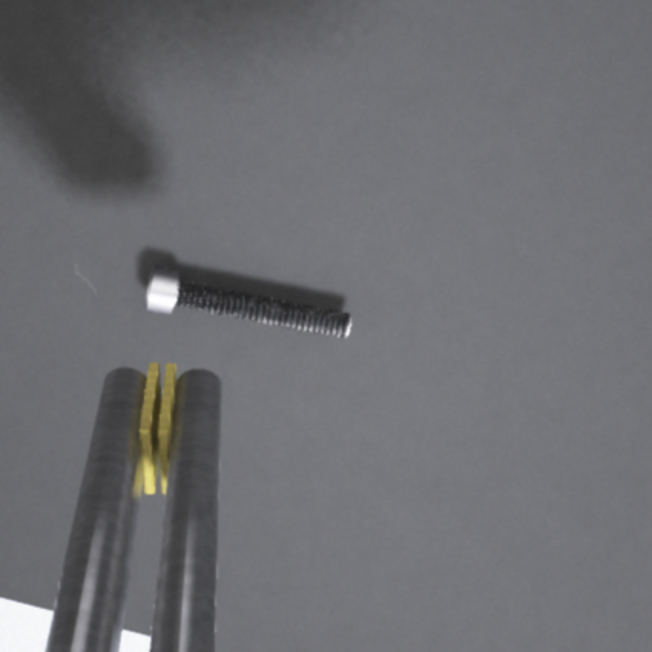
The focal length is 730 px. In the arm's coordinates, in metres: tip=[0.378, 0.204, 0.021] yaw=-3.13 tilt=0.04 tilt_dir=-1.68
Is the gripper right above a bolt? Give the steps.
Bolt: at (241, 306)
Spot straight below the gripper: (181, 253)
Error right in the picture ≈ 0.012 m
Error up in the picture ≈ -0.009 m
Picture right, in the arm's axes = (cos(yaw), sin(yaw)) = (cos(-3.13), sin(-3.13)) = (-1.000, -0.012)
Picture up, in the arm's axes = (-sin(yaw), cos(yaw)) = (0.012, -1.000)
Move = error right × picture right + error up × picture up = 0.012 × (-1.000, -0.012) + (-0.009) × (0.012, -1.000) = (-0.012, 0.009) m
Goal = tip + move = (0.378, 0.204) + (-0.012, 0.009) = (0.366, 0.213) m
Length of the move = √((-0.012)² + 0.009²) = 0.015 m
Lined up (within 0.02 m)? 0.015 < 0.02, so yes
